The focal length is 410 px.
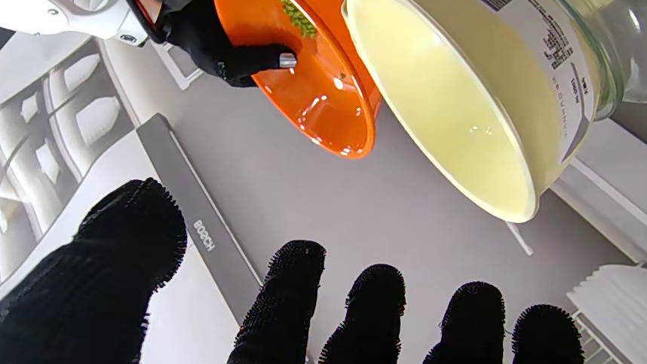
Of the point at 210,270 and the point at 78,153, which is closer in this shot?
the point at 210,270

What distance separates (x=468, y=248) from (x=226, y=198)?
31.4 cm

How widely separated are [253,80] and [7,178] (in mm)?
608

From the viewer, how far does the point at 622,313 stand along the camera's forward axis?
0.39 meters

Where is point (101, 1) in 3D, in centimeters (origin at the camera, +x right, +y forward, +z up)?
(-16.4, 30.6, 13.3)

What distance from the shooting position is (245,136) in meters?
0.59

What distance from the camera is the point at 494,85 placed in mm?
121

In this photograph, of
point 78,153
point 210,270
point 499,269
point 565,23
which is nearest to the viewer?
point 565,23

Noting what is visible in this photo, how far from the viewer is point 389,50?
198 mm

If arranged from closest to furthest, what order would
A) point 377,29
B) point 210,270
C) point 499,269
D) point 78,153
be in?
point 377,29 < point 499,269 < point 210,270 < point 78,153

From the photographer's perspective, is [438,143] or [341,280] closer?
[438,143]

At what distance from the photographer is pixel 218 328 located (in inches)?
19.10

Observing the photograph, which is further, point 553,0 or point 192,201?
point 192,201

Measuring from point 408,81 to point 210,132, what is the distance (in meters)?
0.46

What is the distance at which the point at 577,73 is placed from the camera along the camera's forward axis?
131 millimetres

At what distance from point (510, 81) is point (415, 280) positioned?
14.23 inches

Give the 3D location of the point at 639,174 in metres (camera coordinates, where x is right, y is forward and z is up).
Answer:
(0.331, 0.431, 0.008)

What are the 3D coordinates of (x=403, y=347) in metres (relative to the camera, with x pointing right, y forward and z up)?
(0.084, 0.431, -0.175)

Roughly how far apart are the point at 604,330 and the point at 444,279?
152 millimetres

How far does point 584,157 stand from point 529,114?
400 mm

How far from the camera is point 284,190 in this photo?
0.54 meters

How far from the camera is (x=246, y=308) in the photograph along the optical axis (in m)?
0.48

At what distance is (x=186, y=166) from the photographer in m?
0.59
